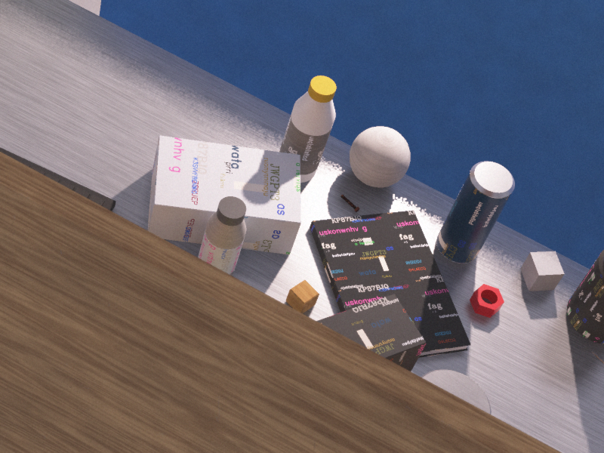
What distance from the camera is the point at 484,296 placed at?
4.861ft

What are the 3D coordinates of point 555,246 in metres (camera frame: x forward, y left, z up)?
(2.051, -0.411, -0.032)

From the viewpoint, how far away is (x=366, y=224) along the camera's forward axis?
1497 millimetres

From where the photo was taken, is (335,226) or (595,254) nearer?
(335,226)

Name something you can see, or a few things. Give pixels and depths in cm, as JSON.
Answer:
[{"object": "cube", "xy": [302, 297], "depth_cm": 139.7}, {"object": "can", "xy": [475, 211], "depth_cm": 143.0}]

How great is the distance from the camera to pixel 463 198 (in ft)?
4.706

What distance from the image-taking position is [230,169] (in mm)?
1437

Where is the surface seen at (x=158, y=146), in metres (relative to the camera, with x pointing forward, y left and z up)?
(1.438, 0.164, 0.091)

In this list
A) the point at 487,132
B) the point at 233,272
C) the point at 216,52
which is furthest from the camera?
the point at 216,52

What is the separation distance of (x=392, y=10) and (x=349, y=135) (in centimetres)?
27.7

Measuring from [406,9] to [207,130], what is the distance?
18.11 inches

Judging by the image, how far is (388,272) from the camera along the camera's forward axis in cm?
146.0

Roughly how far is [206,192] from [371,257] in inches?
8.24

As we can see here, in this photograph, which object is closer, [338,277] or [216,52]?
[338,277]

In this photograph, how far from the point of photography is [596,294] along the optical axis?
142.7 centimetres

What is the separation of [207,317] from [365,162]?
31.02 inches

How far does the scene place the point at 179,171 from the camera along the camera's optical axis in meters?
1.419

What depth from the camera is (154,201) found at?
1385 mm
